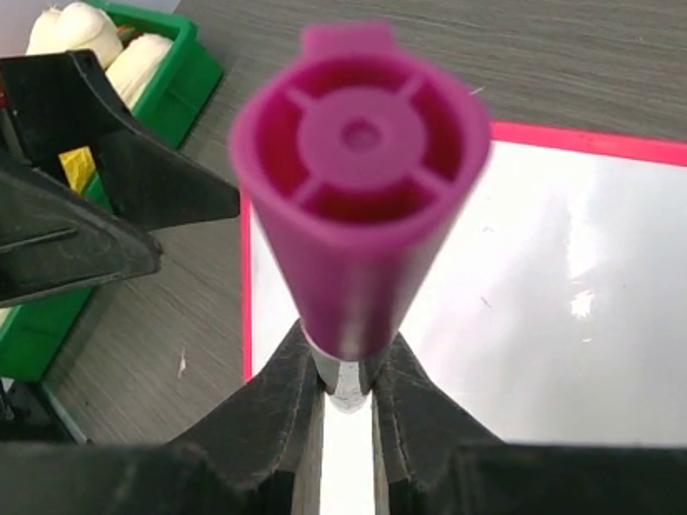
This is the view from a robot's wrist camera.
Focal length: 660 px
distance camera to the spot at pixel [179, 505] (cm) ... 3.7
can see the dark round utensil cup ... No
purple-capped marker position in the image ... [362, 195]
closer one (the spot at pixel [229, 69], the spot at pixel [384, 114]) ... spot at pixel [384, 114]
